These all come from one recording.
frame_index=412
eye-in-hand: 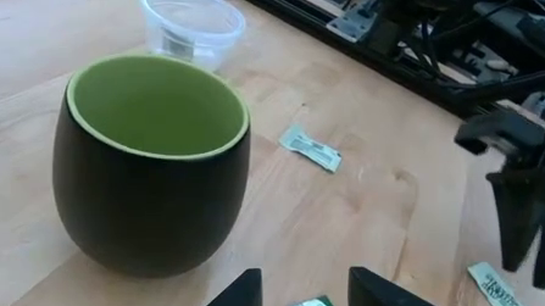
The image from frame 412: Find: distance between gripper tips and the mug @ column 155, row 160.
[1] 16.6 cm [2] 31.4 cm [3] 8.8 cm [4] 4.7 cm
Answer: [3]
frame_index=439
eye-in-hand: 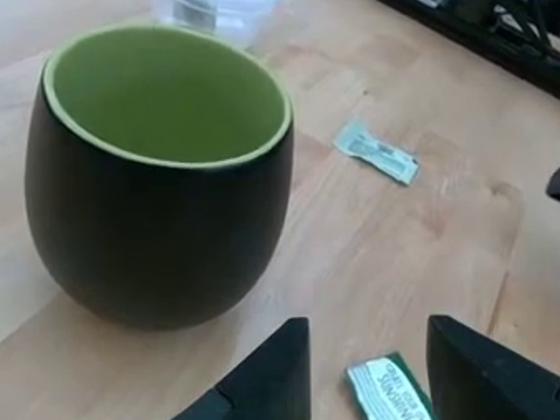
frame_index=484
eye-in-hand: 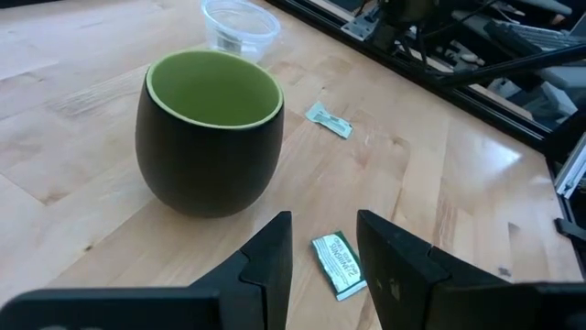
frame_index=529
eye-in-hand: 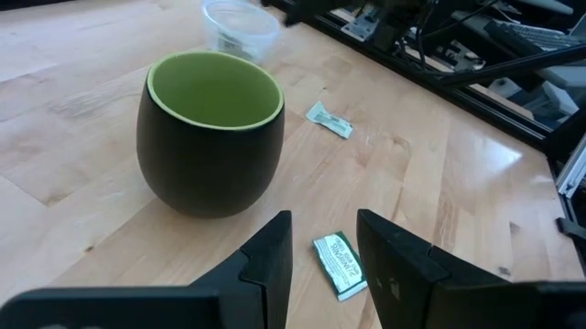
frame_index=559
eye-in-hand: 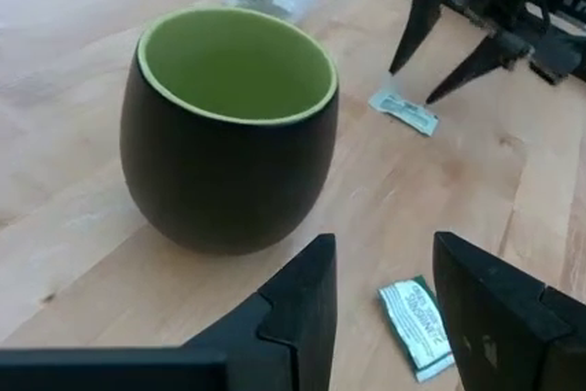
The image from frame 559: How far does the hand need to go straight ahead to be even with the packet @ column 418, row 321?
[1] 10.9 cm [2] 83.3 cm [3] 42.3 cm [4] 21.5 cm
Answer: [1]
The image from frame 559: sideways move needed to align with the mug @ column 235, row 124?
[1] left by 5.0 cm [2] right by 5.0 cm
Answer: [1]
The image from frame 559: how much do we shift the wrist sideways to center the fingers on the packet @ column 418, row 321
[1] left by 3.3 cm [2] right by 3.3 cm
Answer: [2]
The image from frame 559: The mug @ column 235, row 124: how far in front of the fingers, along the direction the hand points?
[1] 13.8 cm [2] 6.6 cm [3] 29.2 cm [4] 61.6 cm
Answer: [2]
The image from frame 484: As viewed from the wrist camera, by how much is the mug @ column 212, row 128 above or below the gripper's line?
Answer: up by 2.0 cm
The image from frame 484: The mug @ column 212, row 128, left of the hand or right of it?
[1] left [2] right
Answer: [1]
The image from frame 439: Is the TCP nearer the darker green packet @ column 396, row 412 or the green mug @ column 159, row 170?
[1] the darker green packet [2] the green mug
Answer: [2]
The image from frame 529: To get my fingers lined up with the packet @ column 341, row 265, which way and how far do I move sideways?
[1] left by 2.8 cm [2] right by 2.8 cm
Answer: [2]
